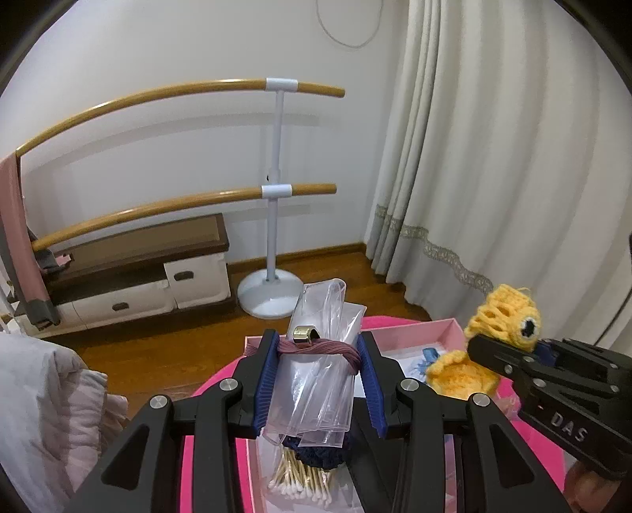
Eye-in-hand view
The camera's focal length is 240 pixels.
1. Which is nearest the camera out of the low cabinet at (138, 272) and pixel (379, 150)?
The low cabinet at (138, 272)
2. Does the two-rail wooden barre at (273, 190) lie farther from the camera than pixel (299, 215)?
Nope
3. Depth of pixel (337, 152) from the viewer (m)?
Approximately 1.295 metres
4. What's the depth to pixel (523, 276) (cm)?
Approximately 72.1 centimetres
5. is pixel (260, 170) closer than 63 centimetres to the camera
Nope
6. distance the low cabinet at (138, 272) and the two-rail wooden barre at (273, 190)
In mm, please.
Approximately 703 millimetres
